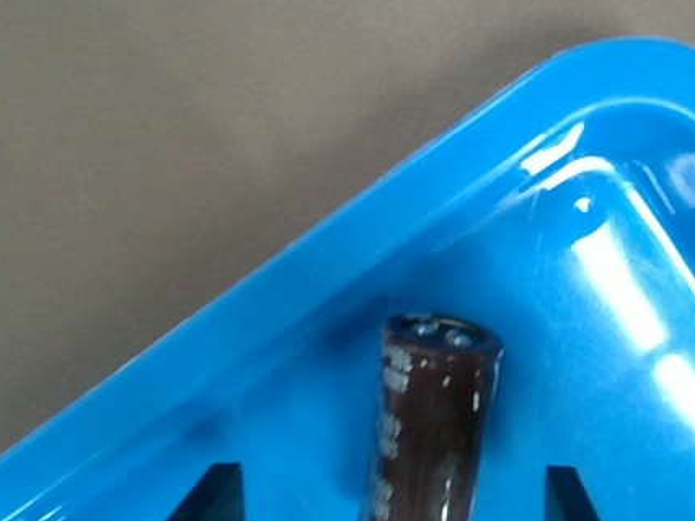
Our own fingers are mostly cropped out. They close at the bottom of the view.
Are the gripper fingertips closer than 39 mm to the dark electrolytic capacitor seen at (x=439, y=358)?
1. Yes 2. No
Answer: 2.
